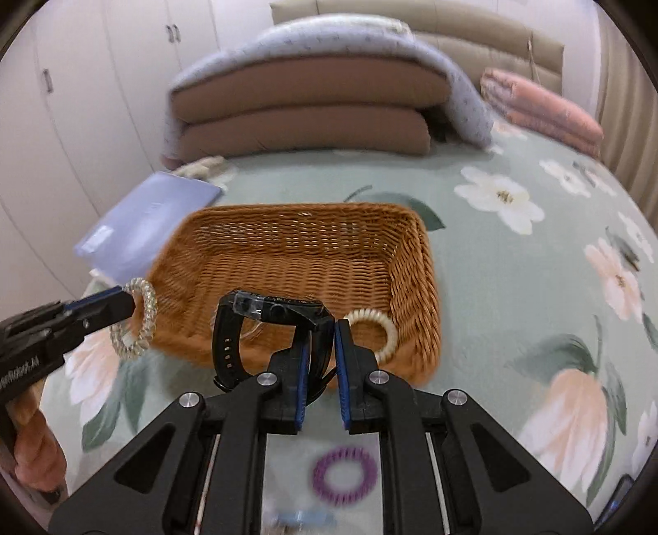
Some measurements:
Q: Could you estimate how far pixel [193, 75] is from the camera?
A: Roughly 0.406 meters
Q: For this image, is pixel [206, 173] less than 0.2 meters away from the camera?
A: No
